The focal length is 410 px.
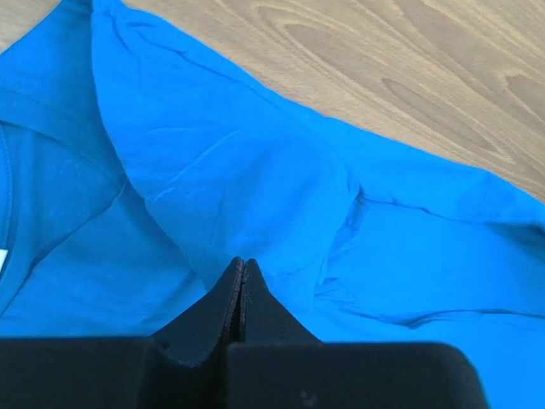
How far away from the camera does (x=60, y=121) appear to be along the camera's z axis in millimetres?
237

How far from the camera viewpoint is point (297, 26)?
1.006 ft

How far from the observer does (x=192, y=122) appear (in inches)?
10.16

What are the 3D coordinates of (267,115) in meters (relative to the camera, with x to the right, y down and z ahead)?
(-0.004, -0.059, 0.277)

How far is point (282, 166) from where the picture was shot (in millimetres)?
274

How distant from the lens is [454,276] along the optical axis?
15.65 inches

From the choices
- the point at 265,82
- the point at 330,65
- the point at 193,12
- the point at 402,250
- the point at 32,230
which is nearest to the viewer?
the point at 32,230

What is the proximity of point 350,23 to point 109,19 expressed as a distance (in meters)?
0.18

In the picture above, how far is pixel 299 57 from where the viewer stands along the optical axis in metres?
0.31

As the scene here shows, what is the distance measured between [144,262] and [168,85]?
0.11 meters

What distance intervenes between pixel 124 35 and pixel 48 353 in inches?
9.64

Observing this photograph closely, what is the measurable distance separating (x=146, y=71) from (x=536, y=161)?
0.41 meters

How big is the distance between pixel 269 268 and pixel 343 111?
0.470 ft

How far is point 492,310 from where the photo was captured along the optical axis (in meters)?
0.43

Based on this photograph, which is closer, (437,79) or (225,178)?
(225,178)

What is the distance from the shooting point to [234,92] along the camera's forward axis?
10.57 inches

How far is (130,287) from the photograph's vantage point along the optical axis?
0.26m

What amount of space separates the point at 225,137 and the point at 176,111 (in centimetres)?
3.4

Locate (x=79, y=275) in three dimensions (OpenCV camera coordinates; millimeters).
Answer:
(-119, 44, 248)

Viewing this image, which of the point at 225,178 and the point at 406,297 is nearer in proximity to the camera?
the point at 225,178

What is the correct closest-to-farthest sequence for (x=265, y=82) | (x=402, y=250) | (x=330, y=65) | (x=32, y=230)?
(x=32, y=230) < (x=265, y=82) < (x=330, y=65) < (x=402, y=250)

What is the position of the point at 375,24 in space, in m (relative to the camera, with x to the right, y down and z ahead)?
(0.083, -0.146, 0.339)

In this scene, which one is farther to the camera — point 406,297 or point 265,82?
point 406,297
